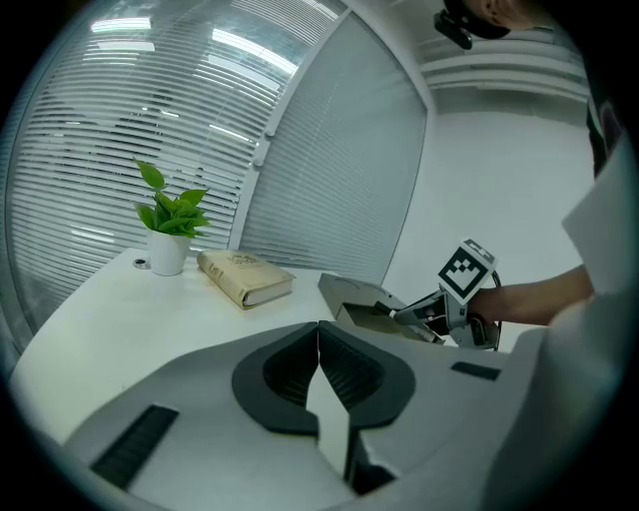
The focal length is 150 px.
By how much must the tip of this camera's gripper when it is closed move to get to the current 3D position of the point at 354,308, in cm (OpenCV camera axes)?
(8.2, 8.8, 24.9)

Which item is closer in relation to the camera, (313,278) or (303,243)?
(313,278)

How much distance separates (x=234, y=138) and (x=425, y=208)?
4.147ft

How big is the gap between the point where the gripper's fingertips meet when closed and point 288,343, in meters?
0.044

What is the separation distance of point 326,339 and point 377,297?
0.366 m

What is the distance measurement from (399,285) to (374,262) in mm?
329

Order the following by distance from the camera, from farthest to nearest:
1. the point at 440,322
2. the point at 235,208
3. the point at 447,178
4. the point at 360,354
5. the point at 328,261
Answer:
the point at 447,178 → the point at 328,261 → the point at 235,208 → the point at 440,322 → the point at 360,354

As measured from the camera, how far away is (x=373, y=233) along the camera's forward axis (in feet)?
2.925

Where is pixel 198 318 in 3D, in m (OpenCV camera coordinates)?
(-0.189, 0.104, 0.187)

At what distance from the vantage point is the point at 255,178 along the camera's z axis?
415mm

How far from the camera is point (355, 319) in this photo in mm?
337

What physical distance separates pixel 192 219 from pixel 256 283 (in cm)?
20.3

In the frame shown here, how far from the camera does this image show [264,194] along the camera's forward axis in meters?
0.470

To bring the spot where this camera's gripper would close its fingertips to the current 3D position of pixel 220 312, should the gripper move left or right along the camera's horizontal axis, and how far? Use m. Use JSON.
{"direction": "left", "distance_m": 0.179}

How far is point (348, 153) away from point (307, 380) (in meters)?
0.766

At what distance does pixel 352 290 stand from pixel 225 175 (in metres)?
0.506

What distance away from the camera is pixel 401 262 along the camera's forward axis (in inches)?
43.19

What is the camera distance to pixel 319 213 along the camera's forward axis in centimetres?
62.0

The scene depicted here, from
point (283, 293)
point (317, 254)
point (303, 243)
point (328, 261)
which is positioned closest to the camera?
point (283, 293)

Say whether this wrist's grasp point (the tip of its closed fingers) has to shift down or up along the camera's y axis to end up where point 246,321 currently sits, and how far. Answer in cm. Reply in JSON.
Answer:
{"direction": "down", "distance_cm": 6.5}

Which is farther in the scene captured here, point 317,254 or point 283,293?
point 317,254

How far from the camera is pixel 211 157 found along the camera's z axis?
33.5 centimetres

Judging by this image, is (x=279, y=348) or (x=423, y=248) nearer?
(x=279, y=348)

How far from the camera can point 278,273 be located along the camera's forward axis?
1.199 feet

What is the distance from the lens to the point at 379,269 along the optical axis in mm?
1083

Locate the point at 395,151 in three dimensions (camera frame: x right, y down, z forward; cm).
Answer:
(49.2, -65.1, 79.4)

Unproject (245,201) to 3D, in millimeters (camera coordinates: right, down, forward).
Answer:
(-226, -159, 422)
